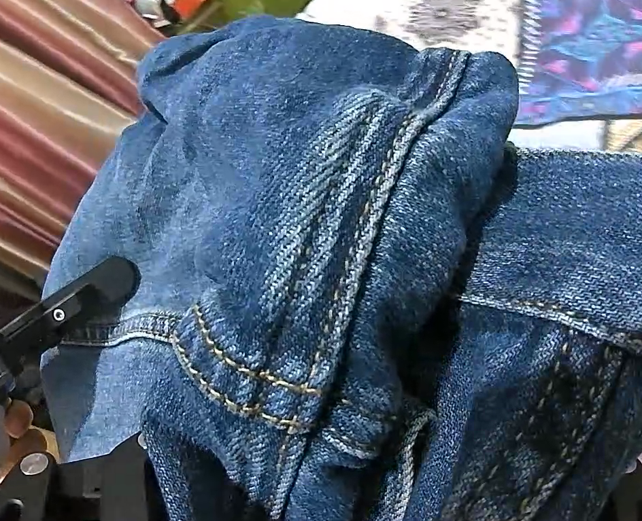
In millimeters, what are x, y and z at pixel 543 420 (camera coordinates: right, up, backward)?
(38, -28, -60)

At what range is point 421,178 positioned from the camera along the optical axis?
0.07 meters

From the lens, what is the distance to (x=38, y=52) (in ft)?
4.29

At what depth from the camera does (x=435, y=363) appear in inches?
3.12

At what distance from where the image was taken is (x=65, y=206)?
148.6 cm

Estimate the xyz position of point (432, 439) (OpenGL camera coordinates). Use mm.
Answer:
(21, -34, -73)

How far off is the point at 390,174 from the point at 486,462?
0.179 ft

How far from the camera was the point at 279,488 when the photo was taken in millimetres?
69

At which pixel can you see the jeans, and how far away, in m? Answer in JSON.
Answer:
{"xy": [322, 231], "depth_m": 0.072}

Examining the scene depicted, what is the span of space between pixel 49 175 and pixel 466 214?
5.813 ft

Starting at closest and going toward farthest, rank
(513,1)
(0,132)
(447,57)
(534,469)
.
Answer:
(534,469), (447,57), (513,1), (0,132)

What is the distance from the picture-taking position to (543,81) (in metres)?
0.34

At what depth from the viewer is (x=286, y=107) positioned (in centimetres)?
9.5

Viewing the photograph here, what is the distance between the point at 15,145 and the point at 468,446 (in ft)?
5.94

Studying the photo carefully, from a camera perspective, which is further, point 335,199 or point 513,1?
point 513,1

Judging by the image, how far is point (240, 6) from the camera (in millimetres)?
1271

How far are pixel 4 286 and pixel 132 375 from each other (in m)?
1.77

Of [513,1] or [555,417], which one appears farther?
[513,1]
